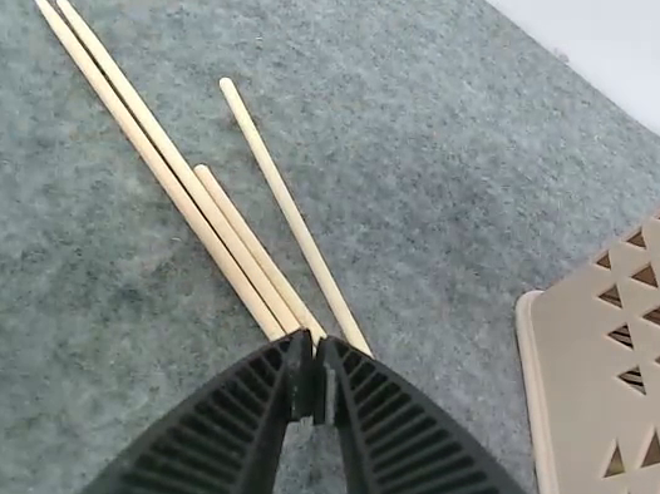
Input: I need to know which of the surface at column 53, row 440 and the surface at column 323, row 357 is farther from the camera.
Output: surface at column 53, row 440
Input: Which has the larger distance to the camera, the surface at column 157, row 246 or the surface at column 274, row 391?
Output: surface at column 157, row 246
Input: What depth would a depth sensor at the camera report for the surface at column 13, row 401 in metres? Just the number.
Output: 0.159
